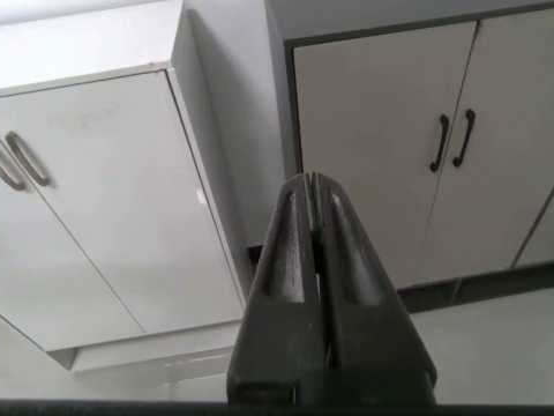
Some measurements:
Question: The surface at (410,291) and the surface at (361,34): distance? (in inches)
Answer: Around 31.7 in, point to point.

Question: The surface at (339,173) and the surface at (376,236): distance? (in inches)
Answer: Around 9.2 in, point to point.

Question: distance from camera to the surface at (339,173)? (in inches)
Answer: It's about 27.1 in away.

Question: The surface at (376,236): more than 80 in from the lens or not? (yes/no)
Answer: No

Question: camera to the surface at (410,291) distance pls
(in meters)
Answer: About 1.098 m.

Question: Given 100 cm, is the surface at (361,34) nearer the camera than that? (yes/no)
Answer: Yes

